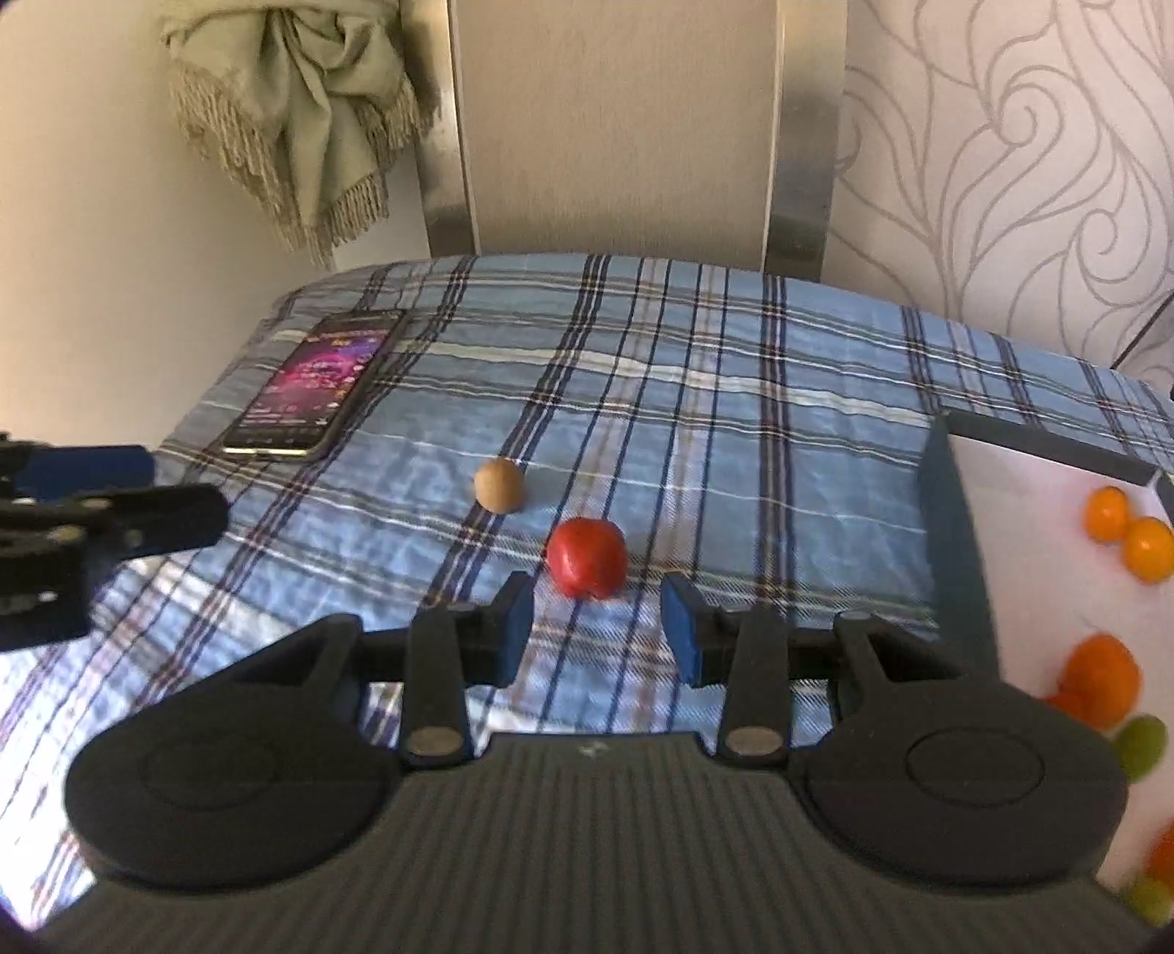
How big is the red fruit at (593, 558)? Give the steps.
Actual span ≈ 2.9 cm
Edges: (547, 558), (626, 558)
Span in pixels = 626 - 547 = 79 px
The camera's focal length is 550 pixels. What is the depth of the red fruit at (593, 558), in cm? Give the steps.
Distance = focal length * actual span / span in pixels = 550 * 2.9 / 79 = 20.2 cm
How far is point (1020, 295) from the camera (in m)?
0.422
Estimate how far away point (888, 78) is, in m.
0.346
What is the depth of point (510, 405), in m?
0.297
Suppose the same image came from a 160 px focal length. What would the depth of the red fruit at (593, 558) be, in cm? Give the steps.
Distance = focal length * actual span / span in pixels = 160 * 2.9 / 79 = 5.9 cm
